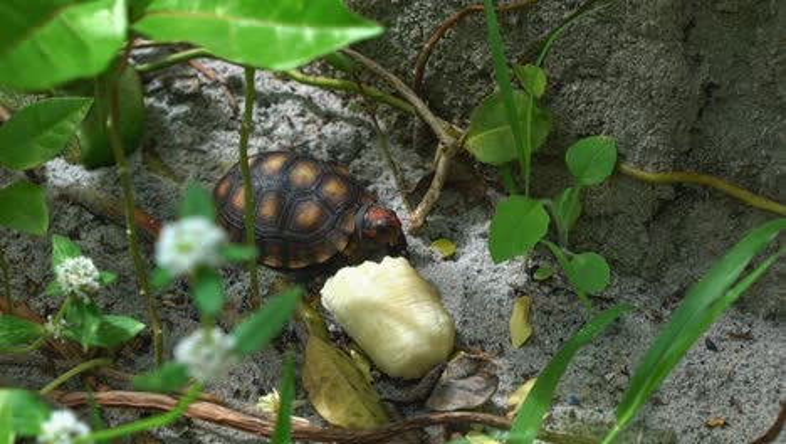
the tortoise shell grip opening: 63 mm
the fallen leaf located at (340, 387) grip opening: 29 mm
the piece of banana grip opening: 47 mm
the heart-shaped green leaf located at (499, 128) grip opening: 47 mm
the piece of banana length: 69 mm
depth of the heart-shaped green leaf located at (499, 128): 751 mm
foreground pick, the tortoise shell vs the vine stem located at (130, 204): the vine stem
